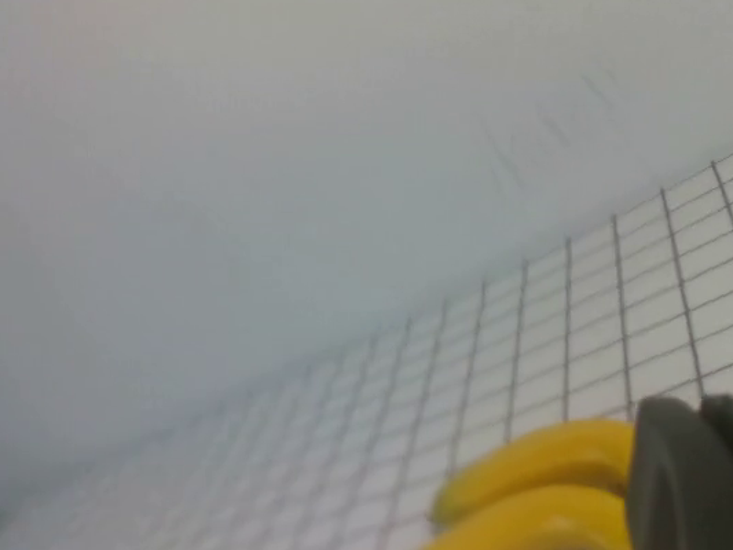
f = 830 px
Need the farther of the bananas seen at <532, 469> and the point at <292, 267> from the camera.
The point at <292, 267> is deeper.
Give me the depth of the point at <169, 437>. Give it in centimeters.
Roughly 117.4 centimeters.
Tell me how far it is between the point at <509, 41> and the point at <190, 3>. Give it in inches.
approx 11.7 inches
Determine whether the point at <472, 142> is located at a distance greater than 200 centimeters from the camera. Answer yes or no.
no
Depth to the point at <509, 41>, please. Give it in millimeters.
748 millimeters from the camera.
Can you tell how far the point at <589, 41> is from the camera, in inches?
It's 28.9 inches away.
